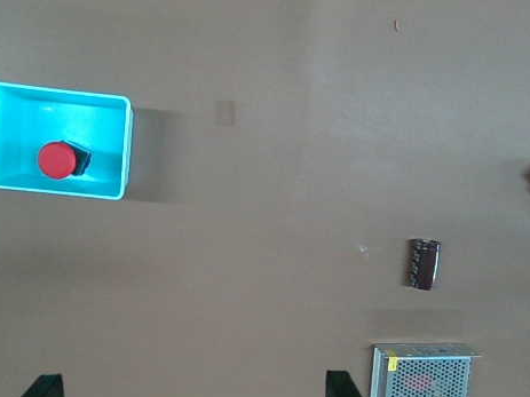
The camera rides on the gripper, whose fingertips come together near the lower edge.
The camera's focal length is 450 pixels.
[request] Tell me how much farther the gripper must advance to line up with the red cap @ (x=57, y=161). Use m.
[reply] 0.297 m
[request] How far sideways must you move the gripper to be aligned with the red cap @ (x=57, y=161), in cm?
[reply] 16.2 cm left
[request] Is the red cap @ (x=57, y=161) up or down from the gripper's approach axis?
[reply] up
